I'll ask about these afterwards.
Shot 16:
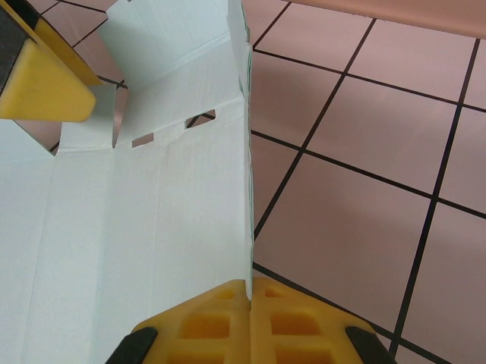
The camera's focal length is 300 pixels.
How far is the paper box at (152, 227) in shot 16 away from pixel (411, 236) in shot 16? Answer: 164 millimeters.
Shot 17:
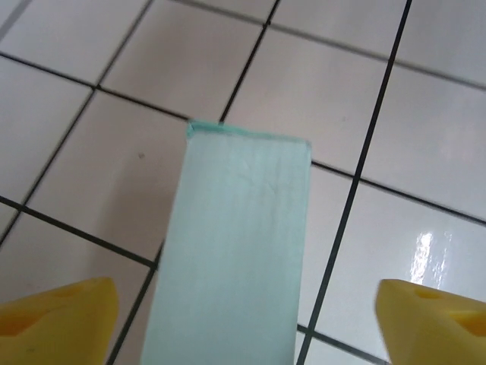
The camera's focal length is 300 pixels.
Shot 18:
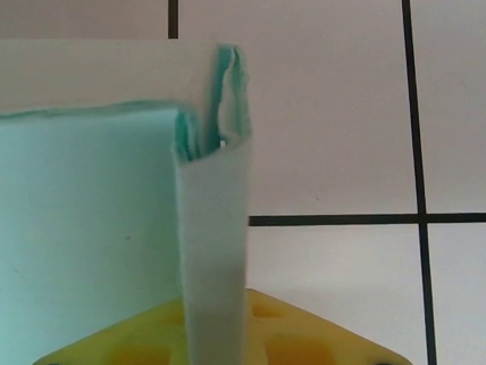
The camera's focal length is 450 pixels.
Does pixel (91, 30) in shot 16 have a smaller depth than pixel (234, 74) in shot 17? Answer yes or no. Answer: No.
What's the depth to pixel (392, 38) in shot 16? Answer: 303 millimeters.
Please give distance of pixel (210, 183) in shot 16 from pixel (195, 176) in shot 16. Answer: 9 millimeters.
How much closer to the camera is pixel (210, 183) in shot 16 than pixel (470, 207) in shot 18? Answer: 59 millimeters.
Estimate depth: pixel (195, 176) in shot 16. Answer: 138 millimeters.
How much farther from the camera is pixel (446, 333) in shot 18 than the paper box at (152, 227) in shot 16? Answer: 46 millimeters.
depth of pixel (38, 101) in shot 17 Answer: 223 millimeters.
